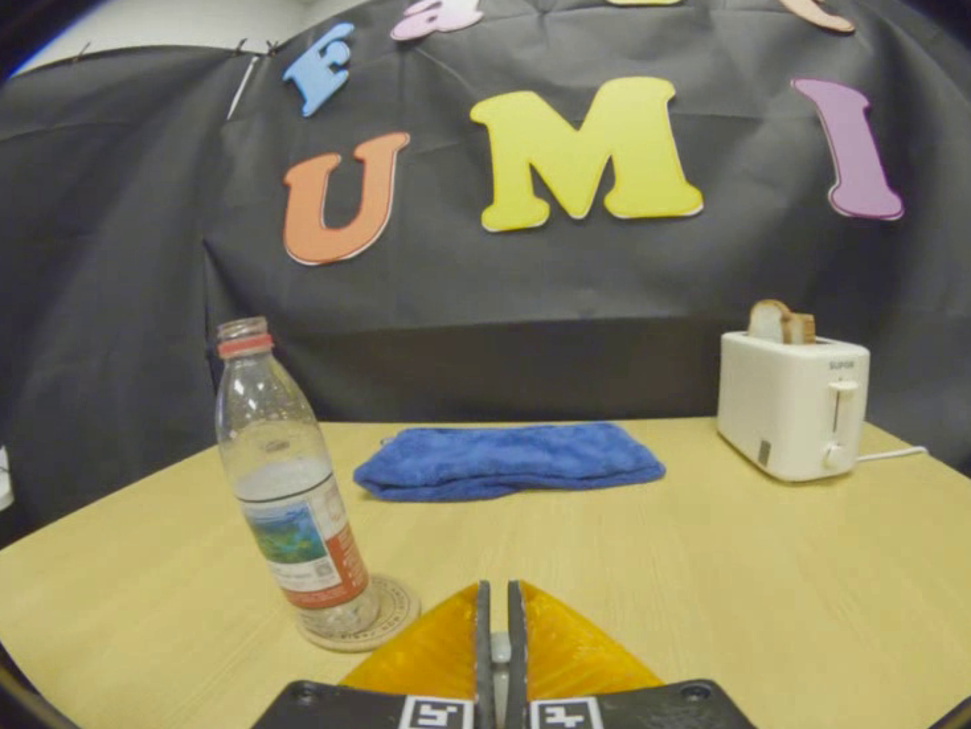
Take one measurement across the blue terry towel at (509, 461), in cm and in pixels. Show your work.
True span ≈ 34.4 cm
Edge pixels: (358, 467), (653, 457)
Span in the image = √((653 − 358)² + (467 − 457)²) = 295 px
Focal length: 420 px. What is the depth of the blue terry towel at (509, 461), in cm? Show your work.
Distance = focal length × true span ÷ span in the image = 420 × 34.4 ÷ 295 = 49.0 cm
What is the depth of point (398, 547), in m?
0.351
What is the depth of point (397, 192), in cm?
68.8
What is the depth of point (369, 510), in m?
0.424
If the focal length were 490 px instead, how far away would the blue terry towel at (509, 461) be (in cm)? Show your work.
Distance = focal length × true span ÷ span in the image = 490 × 34.4 ÷ 295 = 57.1 cm
